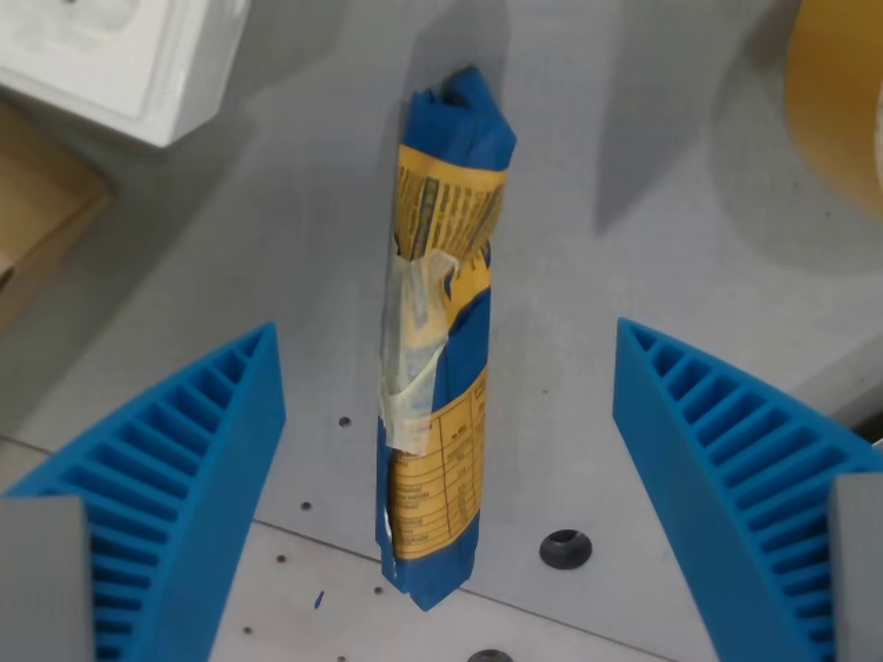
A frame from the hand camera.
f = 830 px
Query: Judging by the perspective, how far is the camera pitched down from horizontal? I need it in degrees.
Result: 64°
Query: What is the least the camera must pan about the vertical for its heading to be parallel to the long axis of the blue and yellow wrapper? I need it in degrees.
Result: 3°
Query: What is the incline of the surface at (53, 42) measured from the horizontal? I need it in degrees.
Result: 56°
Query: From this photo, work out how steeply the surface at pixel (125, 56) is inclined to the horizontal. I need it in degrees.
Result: 8°
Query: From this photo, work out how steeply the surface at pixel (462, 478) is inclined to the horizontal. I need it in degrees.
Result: 53°
